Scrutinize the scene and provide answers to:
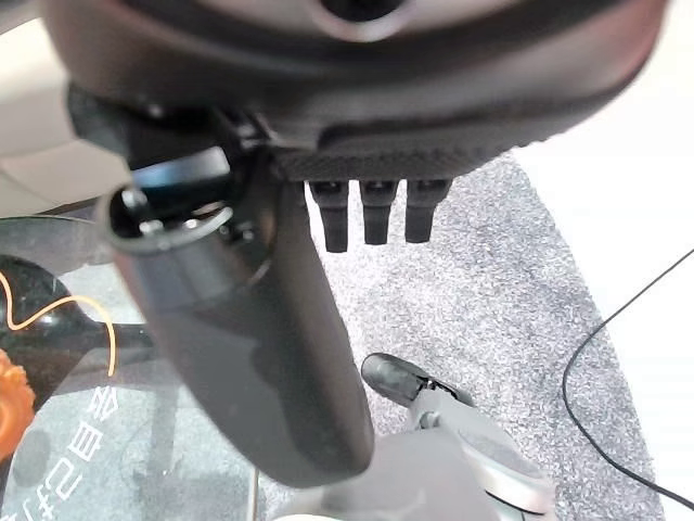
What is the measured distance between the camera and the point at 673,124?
0.604 metres

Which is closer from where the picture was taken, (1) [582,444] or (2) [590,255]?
(1) [582,444]

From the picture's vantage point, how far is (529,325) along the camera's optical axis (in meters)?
0.539

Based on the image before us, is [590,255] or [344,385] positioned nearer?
[344,385]

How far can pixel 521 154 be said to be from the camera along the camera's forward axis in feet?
2.092

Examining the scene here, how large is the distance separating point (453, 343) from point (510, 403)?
119mm

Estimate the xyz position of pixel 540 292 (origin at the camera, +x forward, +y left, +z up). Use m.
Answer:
(0.552, -0.329, -0.036)

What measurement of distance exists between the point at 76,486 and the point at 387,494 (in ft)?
0.959

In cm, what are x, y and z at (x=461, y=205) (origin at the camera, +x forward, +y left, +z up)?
(62.4, -22.1, 12.6)

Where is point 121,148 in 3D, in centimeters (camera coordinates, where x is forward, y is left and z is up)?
(5.2, 3.6, 2.0)

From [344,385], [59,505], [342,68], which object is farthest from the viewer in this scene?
[59,505]

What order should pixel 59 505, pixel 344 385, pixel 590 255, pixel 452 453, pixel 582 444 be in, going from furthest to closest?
1. pixel 590 255
2. pixel 582 444
3. pixel 59 505
4. pixel 452 453
5. pixel 344 385

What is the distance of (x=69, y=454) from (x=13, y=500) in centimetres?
6.9

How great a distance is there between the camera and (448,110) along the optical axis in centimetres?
4.9

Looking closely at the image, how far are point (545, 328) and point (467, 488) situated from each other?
0.485m

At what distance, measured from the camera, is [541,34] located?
0.136 feet

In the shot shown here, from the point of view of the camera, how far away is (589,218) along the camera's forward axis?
0.577m

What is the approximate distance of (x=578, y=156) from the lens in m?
0.616

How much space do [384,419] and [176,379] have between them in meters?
0.370

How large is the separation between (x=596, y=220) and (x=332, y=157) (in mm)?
681

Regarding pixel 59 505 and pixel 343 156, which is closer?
pixel 343 156

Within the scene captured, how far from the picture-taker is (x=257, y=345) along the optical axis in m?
0.066

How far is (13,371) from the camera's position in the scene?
238mm
